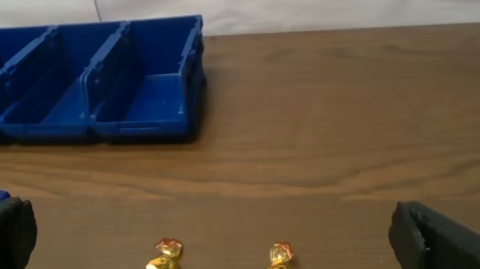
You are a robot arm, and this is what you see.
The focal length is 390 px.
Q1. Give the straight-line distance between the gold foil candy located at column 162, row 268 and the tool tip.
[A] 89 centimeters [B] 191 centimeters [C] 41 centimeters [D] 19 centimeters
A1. [D]

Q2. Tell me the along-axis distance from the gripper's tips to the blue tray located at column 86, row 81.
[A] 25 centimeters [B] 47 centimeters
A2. [A]

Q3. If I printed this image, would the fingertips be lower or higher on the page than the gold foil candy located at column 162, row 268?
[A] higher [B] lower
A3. [A]

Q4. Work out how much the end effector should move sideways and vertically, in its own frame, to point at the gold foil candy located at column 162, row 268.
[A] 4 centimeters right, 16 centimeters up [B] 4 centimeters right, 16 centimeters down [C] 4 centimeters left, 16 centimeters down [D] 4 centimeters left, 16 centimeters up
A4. [C]

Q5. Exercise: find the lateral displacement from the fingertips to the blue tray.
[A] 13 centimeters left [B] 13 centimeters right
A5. [A]

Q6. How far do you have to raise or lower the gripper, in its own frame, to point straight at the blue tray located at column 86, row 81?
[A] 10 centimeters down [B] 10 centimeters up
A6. [A]

